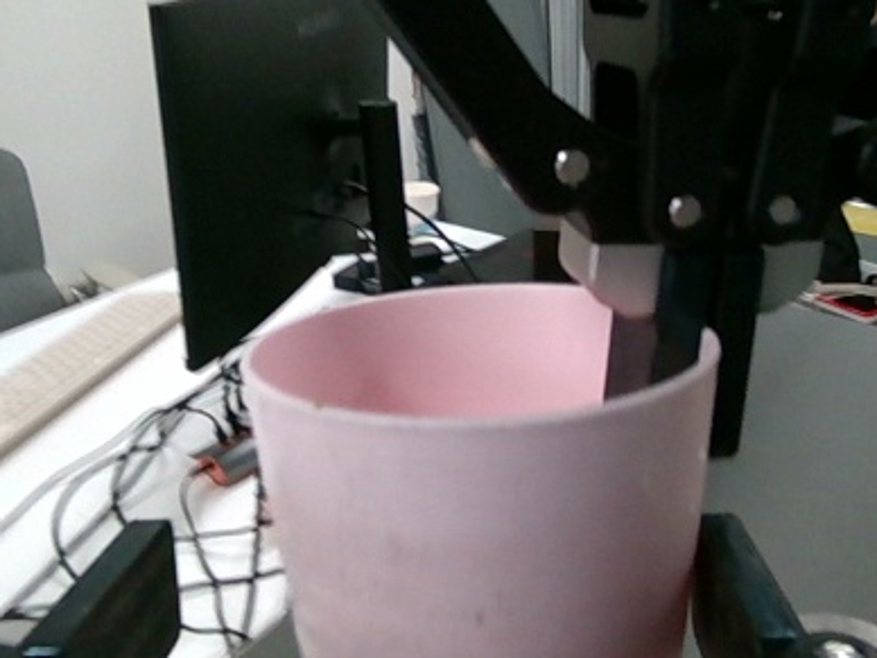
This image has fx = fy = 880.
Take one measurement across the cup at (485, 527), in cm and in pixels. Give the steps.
True span ≈ 6.2 cm
Edges: (272, 527), (697, 527)
Span in pixels = 697 - 272 = 425 px
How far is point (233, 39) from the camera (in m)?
0.76
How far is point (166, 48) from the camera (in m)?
0.67
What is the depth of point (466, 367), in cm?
17.5
